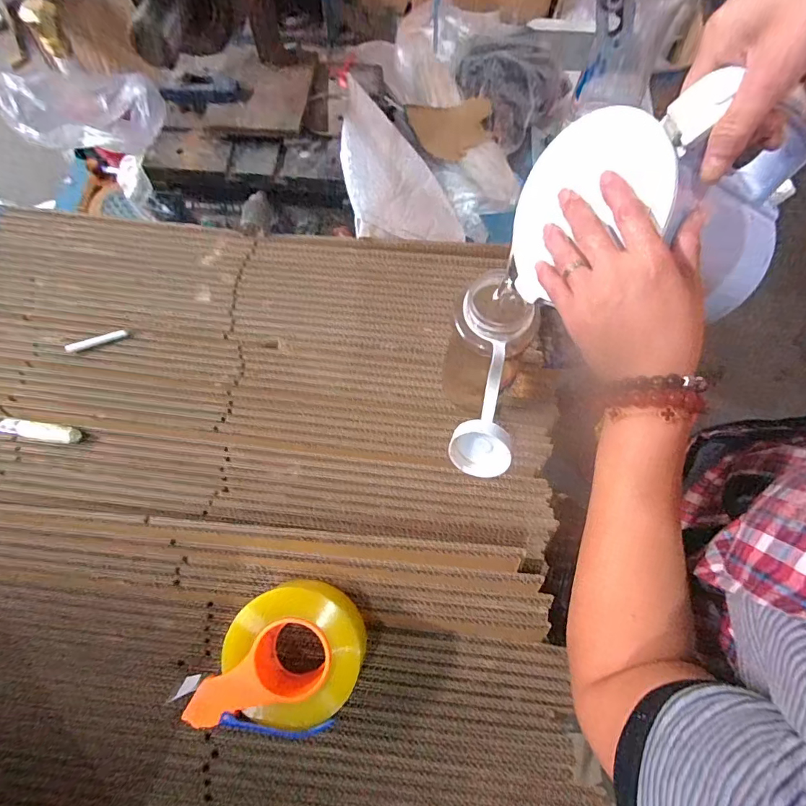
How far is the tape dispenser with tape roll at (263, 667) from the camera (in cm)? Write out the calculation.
Edge pixels: (182, 720), (358, 609)
True span ≈ 21.8 cm
Apparent span = √((358 - 182)² + (720 - 609)²) = 208 px
Focal length ≈ 440 px
Depth = focal length × true span / apparent span = 440 × 21.8 / 208 = 46.1 cm
